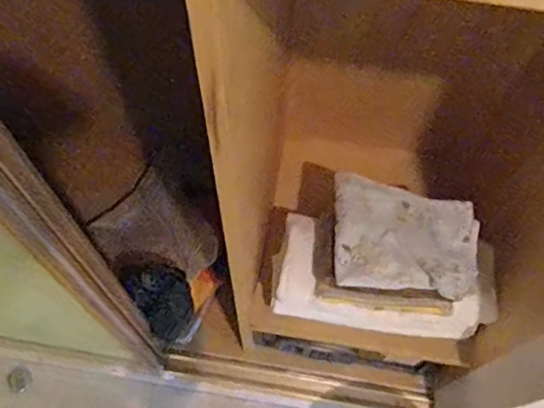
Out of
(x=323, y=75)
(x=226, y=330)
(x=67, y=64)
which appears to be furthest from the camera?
(x=226, y=330)

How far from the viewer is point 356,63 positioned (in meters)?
1.082

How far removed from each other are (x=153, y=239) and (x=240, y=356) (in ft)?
1.214

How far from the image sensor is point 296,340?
45.60 inches

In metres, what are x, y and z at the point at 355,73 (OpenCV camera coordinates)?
(0.174, -0.272, 1.091)

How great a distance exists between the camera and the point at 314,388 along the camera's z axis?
3.948 ft

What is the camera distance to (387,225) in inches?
33.83

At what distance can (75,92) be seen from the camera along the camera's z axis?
2.781ft

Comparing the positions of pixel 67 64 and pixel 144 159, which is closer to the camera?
pixel 67 64

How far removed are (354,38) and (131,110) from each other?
0.464 metres

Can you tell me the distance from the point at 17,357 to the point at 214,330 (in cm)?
47.1

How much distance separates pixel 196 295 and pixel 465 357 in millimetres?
557

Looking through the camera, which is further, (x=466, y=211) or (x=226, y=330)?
(x=226, y=330)

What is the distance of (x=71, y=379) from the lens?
4.180ft

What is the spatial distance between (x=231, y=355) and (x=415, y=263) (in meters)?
0.574

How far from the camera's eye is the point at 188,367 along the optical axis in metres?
1.228

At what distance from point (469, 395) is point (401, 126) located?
54.1cm

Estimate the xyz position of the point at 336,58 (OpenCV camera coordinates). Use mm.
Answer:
(135, -303, 1089)

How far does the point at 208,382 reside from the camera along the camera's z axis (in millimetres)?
1231

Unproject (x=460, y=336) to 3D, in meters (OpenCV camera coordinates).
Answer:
(0.346, 0.242, 0.973)

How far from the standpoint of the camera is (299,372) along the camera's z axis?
1203mm

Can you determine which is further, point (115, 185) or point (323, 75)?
point (323, 75)

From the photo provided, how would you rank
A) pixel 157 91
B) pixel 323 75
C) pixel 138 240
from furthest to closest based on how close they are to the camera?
pixel 323 75
pixel 138 240
pixel 157 91
